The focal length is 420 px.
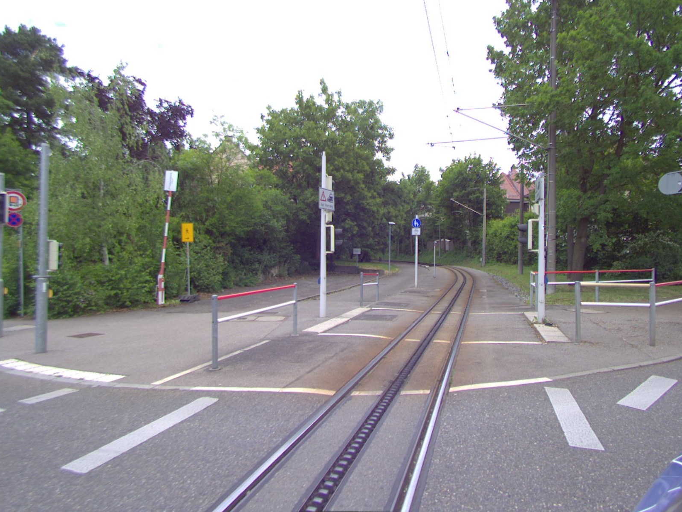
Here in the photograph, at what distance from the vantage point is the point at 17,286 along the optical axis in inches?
505

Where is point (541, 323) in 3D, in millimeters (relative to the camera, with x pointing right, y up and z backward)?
(4039, -1303, -8482)

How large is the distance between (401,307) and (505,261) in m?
30.4

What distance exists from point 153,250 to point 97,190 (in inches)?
106

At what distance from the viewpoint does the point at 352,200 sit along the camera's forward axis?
93.9ft

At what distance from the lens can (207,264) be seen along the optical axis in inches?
706

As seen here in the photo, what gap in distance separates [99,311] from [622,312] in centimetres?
1378

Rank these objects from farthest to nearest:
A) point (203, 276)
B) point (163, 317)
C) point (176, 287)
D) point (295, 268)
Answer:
1. point (295, 268)
2. point (203, 276)
3. point (176, 287)
4. point (163, 317)

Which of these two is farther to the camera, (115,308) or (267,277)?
(267,277)

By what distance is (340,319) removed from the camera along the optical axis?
9.71 metres

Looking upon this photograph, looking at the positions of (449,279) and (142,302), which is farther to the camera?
(449,279)

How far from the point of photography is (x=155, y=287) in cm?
1379

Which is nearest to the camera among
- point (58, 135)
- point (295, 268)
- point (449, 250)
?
point (58, 135)

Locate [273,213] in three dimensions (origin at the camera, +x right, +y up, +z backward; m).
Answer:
(-3.67, 2.23, -23.19)

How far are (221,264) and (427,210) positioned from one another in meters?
64.1

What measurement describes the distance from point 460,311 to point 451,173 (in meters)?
43.4

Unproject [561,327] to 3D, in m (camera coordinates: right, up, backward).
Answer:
(4.16, -1.31, -7.96)

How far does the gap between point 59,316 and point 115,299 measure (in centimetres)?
147

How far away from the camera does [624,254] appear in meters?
23.5

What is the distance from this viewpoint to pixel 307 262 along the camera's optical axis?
33177 mm

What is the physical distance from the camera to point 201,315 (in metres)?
11.6

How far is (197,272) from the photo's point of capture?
662 inches
